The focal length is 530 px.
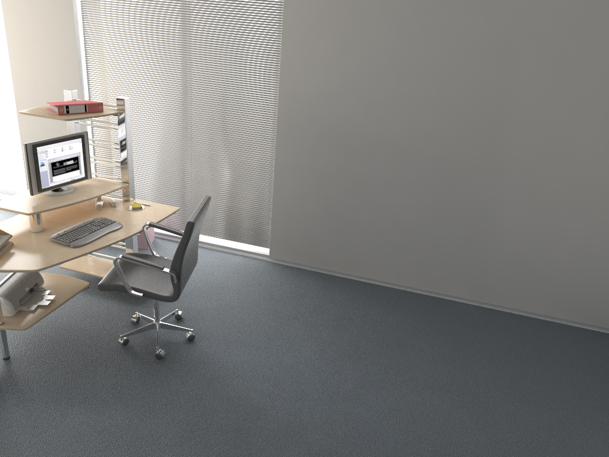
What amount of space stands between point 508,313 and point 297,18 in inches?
120

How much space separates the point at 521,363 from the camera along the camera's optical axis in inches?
155

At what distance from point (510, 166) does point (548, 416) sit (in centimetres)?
187

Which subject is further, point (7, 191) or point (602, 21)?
point (7, 191)

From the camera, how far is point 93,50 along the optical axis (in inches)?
195

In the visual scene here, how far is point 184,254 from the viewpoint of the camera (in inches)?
132

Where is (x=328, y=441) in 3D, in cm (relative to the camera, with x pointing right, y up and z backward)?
(14, -125, -309)

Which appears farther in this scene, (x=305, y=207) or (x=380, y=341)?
(x=305, y=207)

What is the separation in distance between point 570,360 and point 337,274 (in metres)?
2.04

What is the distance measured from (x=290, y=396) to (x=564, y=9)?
10.7ft

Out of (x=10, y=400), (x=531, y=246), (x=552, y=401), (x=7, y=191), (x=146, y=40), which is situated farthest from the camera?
(x=7, y=191)

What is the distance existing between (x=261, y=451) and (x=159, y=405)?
28.6 inches

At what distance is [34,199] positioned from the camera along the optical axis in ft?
12.5

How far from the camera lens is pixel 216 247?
5257 mm

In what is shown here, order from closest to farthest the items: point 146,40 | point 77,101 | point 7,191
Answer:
point 77,101, point 146,40, point 7,191

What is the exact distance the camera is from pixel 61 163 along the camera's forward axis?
12.7ft

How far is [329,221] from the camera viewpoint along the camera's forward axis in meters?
4.81

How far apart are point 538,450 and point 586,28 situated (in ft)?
9.30

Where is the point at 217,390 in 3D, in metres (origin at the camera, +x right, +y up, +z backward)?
(-0.56, -1.05, -3.42)

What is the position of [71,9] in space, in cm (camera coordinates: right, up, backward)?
(-211, 198, -479)

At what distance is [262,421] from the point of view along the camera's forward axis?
319cm

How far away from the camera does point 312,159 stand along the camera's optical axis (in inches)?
183

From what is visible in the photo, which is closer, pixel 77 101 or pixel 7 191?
pixel 77 101
